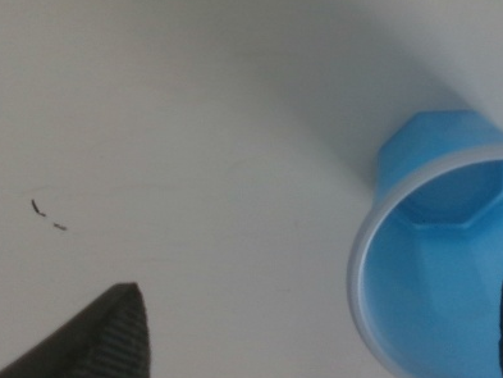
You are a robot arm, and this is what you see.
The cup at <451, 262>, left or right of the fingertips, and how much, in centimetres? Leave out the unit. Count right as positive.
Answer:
+4.4
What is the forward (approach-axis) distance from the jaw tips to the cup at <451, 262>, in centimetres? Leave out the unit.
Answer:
7.3
